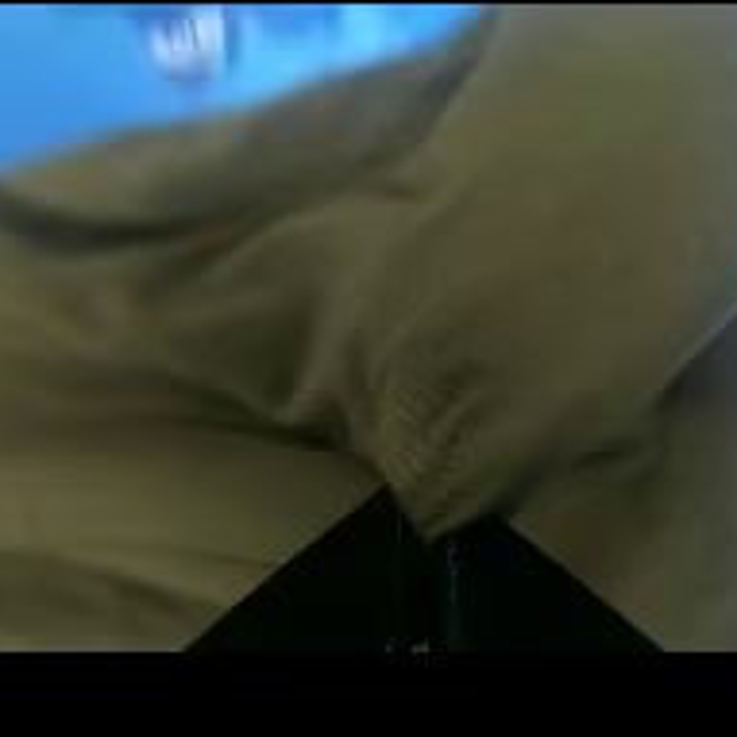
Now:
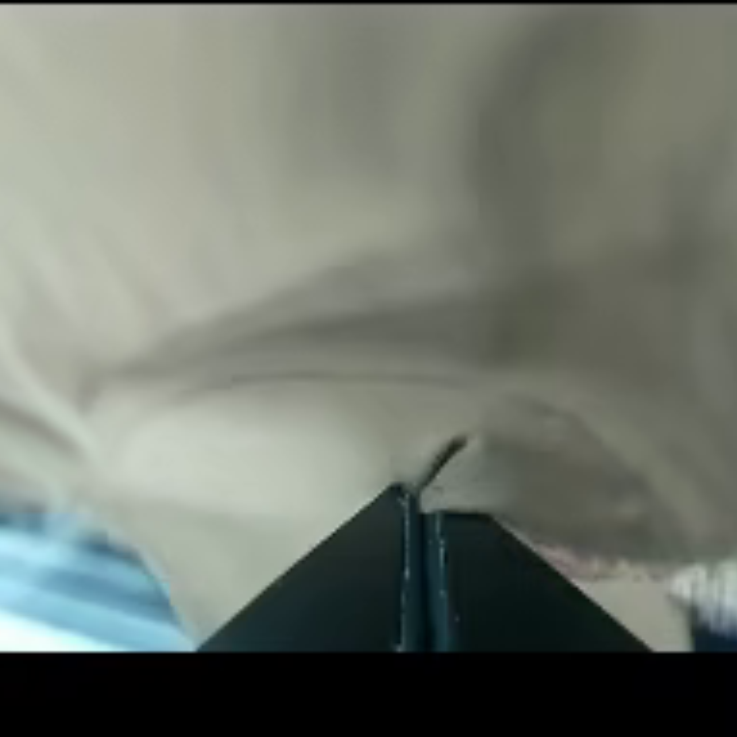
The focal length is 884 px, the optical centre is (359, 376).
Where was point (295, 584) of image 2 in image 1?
on the gripper
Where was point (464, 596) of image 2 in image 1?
on the gripper
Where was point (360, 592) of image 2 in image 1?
on the gripper
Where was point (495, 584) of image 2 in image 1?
on the gripper
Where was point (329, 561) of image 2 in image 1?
on the gripper
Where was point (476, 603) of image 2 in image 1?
on the gripper
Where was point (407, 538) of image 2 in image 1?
on the gripper
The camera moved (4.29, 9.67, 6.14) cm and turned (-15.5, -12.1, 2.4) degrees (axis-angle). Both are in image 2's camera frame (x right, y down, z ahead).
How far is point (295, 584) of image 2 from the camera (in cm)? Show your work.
In image 1: it moves with the camera, so can't triangulate
Estimated depth ≈ 11.8 cm
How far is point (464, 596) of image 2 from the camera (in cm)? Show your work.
In image 1: it moves with the camera, so can't triangulate
Estimated depth ≈ 11.9 cm
